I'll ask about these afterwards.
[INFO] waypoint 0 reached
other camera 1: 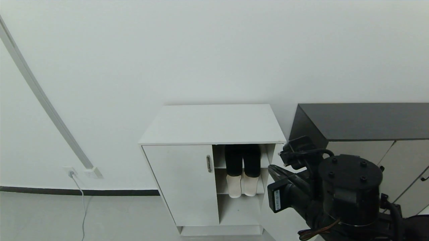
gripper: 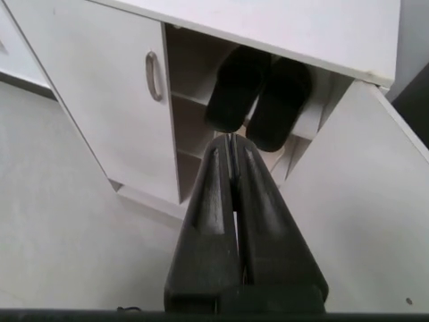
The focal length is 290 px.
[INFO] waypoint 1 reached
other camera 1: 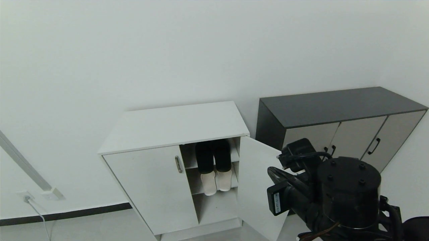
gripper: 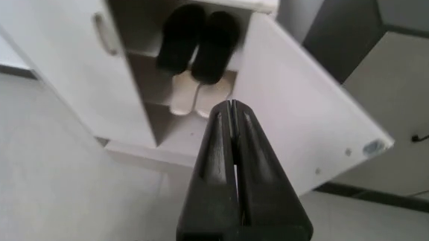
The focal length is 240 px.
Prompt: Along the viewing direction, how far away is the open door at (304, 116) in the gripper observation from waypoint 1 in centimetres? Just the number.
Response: 40.8

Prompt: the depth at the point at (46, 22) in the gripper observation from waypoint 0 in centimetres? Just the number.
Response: 46.5

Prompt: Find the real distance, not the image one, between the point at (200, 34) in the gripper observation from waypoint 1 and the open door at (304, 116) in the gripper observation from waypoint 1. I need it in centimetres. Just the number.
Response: 38.4

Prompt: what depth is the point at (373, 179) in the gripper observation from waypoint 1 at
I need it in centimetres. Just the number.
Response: 90.8

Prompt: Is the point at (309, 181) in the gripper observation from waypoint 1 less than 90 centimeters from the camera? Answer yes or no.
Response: yes

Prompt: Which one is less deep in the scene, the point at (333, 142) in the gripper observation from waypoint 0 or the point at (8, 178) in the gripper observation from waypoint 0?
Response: point at (333, 142) in the gripper observation from waypoint 0

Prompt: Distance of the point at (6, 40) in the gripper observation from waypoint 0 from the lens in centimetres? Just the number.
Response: 111.3

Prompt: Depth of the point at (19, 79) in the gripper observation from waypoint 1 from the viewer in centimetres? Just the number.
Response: 131.3

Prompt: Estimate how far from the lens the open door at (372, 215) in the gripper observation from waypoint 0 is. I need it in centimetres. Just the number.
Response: 41.9

